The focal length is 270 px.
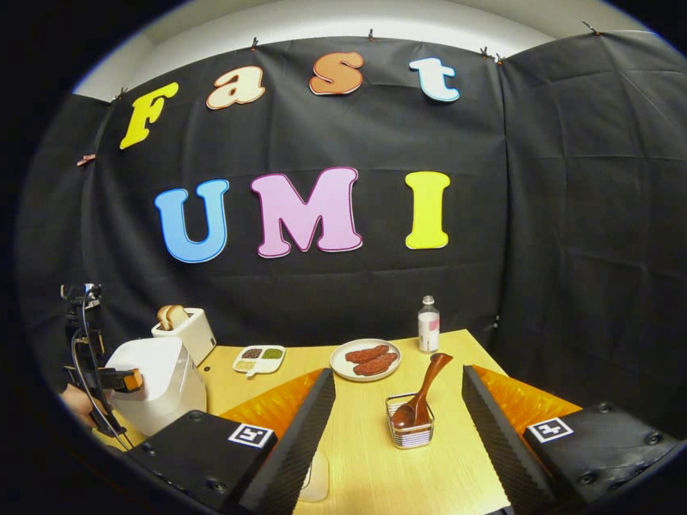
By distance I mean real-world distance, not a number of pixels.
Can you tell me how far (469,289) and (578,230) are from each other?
1.600 ft

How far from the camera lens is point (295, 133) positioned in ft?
2.582

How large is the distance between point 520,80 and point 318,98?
0.907 m

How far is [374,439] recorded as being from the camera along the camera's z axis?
0.381 metres

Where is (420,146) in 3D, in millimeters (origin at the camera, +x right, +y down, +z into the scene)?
(258, -458, 818)

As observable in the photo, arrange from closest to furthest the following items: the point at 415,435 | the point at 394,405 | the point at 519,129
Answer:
the point at 415,435 < the point at 394,405 < the point at 519,129

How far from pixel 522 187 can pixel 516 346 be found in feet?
2.404

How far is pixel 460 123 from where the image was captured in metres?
0.813

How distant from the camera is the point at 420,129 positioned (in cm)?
81.1

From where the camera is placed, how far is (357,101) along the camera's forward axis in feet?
2.587

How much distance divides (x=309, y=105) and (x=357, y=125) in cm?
20.3

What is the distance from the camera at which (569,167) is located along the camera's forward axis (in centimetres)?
57.5

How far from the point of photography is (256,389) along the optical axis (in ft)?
1.938

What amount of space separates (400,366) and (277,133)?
915 millimetres

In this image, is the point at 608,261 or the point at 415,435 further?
the point at 608,261

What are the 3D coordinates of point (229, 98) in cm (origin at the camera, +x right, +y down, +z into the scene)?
(-49.4, -69.3, 75.7)

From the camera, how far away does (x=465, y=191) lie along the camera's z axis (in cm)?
84.4

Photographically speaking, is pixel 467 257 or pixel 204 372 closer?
pixel 204 372

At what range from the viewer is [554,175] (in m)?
0.641

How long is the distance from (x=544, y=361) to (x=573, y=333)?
0.186 metres

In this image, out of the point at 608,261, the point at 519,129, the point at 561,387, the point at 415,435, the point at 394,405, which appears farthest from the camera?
the point at 519,129

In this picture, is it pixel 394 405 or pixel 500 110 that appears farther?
pixel 500 110

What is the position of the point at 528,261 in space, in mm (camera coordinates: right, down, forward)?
(681, 17, 778)
